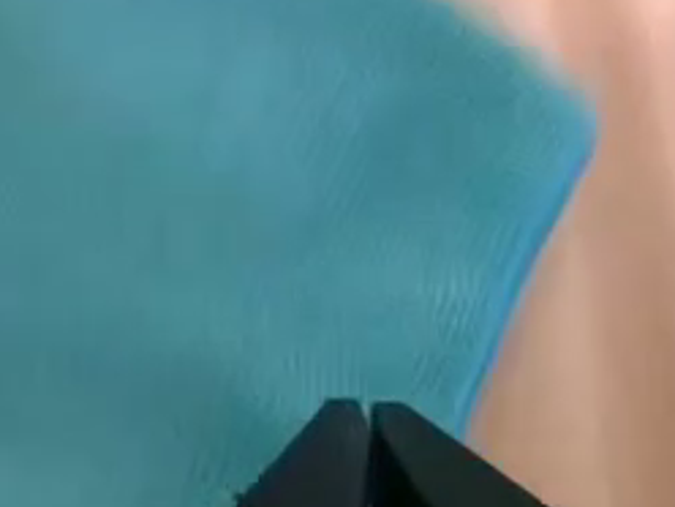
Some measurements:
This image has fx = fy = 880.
Need depth of the spot at pixel (x=390, y=42) from the camera. Round it. Tell me briefly. -> Depth: 0.16 meters.
Which of the spot at pixel (x=126, y=462) and the spot at pixel (x=300, y=213) is at the greater distance from the camera? Answer in a sentence. -> The spot at pixel (x=300, y=213) is more distant.
What's farther from the viewpoint: the spot at pixel (x=281, y=402) or the spot at pixel (x=545, y=399)? Answer in a sentence. -> The spot at pixel (x=545, y=399) is further away.
